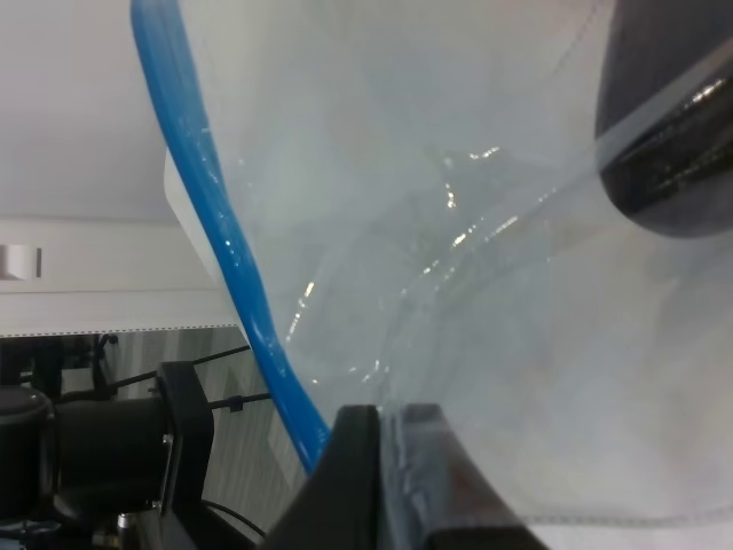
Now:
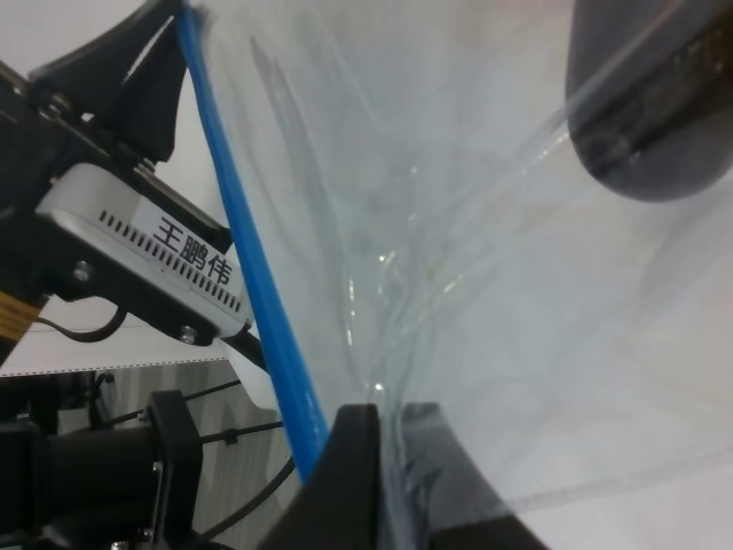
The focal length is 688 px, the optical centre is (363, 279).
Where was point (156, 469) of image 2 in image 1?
[166, 441]
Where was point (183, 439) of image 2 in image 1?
[194, 412]
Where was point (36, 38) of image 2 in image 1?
out of view
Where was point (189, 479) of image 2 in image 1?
[199, 453]
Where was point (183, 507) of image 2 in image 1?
[193, 480]
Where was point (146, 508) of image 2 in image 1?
[154, 480]
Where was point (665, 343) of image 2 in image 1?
out of view
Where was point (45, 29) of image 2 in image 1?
out of view
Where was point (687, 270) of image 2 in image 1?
out of view
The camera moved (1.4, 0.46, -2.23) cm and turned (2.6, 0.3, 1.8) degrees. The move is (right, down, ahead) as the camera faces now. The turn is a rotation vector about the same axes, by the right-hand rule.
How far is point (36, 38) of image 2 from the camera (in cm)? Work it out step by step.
Match in image 1: out of view, so can't triangulate
Depth: about 81.7 cm
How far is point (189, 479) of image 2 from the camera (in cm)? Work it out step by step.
Match in image 1: (199, 453)
Lens distortion: small
Without the rotation = (199, 453) rotated by (-2.6, -0.3, -1.8) degrees = (199, 492)
Disparity in y = 492 - 479 = 13 px
Pixels from centre = 492 - 279 = 213 px
Depth = (focal length * move down - pixels from centre * move ahead) / disparity = (688 * 0.46 - 213 * (-2.23)) / 13 = (316.48 - (-474.99)) / 13 = 791.47 / 13 = 60.9 cm
